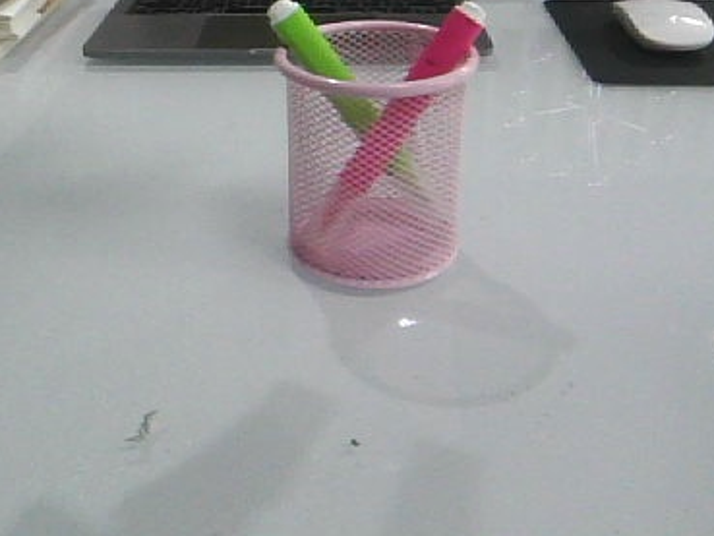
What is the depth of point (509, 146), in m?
0.570
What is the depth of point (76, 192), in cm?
52.0
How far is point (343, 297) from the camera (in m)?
0.421
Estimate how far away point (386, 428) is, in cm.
34.7
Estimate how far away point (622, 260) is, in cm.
45.1
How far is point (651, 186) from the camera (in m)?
0.521
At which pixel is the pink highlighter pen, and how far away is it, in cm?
(438, 55), 41.4 cm
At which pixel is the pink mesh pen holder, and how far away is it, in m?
(378, 173), 0.401 m
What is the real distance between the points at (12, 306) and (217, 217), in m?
0.116
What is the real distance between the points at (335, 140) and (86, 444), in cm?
15.3
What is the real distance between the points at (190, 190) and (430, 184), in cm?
16.3
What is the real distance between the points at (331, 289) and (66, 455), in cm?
13.7
